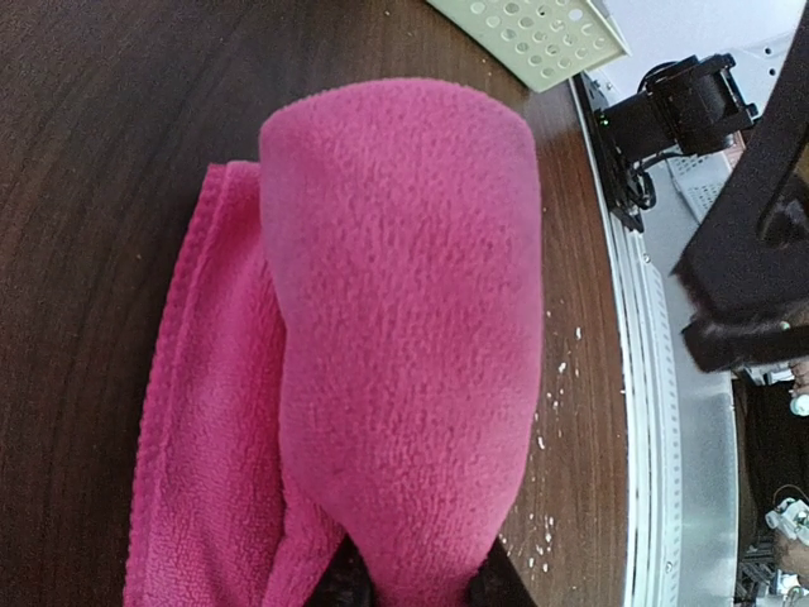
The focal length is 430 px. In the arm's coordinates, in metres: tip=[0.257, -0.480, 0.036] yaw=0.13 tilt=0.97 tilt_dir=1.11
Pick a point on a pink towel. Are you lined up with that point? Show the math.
Pink towel: pixel (374, 423)
Where the gripper would land, going straight down: (349, 519)
Error right in the image ≈ -0.030 m, ignoring height (the point only appears right of the landing spot because of the viewpoint)
Error up in the image ≈ 0.025 m
Image right, in the arm's axes = (cos(yaw), sin(yaw)) = (cos(0.13), sin(0.13)) = (0.992, 0.130)
Image up, in the arm's axes = (-sin(yaw), cos(yaw)) = (-0.130, 0.992)
Move = error right * image right + error up * image up = -0.030 * (0.992, 0.130) + 0.025 * (-0.130, 0.992) = (-0.033, 0.021) m
New position = tip + move = (0.257, -0.480) + (-0.033, 0.021) = (0.224, -0.459) m
Length of the move = sqrt((-0.033)^2 + 0.021^2) = 0.039 m
Lined up (within 0.02 m)? 0.039 >= 0.02, so no
